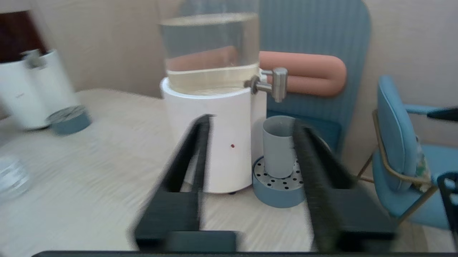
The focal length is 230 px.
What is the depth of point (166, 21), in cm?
40.1
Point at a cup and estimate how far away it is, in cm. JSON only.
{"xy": [277, 126], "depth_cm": 48.9}
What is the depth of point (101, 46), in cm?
123.9
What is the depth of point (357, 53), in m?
1.127
